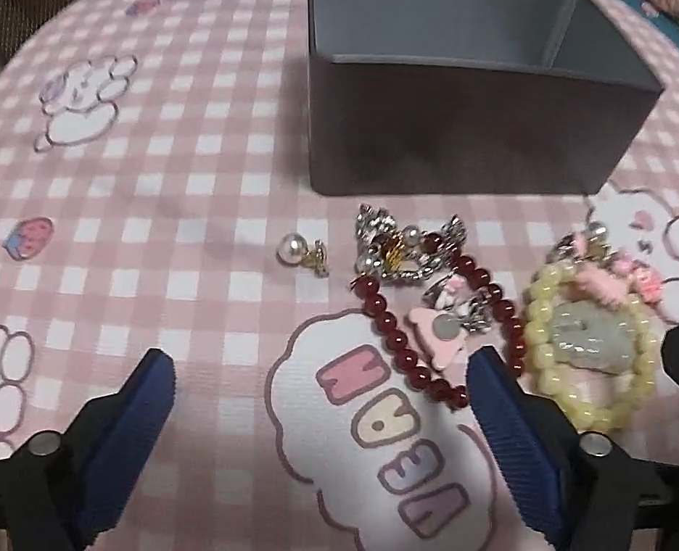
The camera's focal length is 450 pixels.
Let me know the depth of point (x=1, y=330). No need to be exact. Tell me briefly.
15 centimeters, roughly.
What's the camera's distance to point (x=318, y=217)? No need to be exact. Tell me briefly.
Roughly 18 centimeters from the viewpoint.
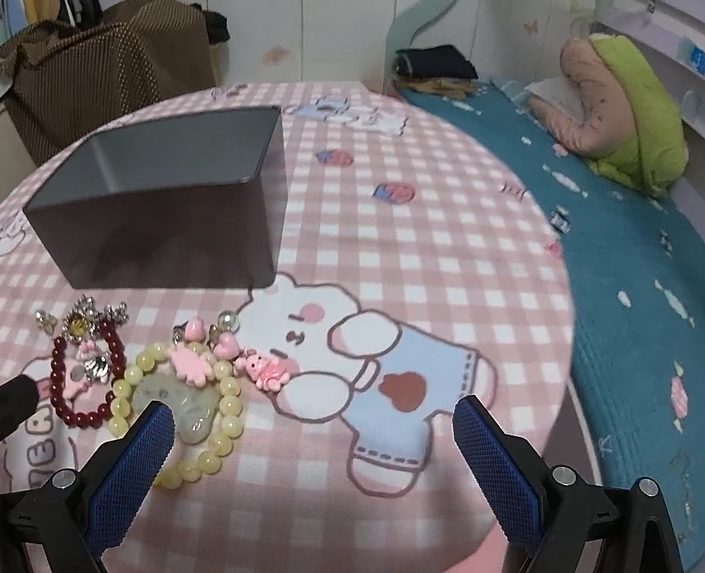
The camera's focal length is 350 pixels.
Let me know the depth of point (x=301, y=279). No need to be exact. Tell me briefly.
19 centimeters, roughly.
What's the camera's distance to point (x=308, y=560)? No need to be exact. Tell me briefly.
Roughly 10 centimeters from the viewpoint.
